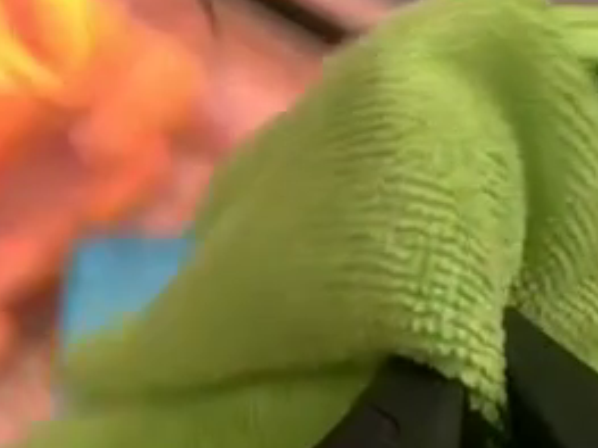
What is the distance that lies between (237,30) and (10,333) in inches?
8.48

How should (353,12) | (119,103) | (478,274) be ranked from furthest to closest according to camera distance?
(353,12)
(119,103)
(478,274)

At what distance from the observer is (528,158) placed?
0.11 metres

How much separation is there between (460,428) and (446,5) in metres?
0.07

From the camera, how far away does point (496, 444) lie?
0.08 meters

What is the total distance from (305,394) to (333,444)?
3.2 cm

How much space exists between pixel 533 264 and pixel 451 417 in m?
0.05

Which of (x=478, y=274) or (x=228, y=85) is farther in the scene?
(x=228, y=85)

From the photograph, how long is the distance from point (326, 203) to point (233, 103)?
353 mm

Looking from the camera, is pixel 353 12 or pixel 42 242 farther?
pixel 353 12

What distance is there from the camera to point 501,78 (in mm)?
110

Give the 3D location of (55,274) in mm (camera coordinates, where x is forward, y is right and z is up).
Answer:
(392, -119, -25)

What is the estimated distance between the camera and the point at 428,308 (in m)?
0.09

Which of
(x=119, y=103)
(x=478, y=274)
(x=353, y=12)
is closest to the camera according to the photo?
(x=478, y=274)

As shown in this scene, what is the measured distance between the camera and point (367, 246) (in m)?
0.09

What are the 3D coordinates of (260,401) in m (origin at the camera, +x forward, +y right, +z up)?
(0.104, -0.005, -0.024)

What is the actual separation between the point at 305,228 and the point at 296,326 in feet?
0.04

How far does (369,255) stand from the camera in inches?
3.59

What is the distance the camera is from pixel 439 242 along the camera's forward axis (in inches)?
3.56

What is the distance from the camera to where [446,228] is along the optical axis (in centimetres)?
9.1

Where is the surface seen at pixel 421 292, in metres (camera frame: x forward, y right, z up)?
(0.086, 0.015, -0.008)

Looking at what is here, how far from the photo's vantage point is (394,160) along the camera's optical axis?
0.10 meters
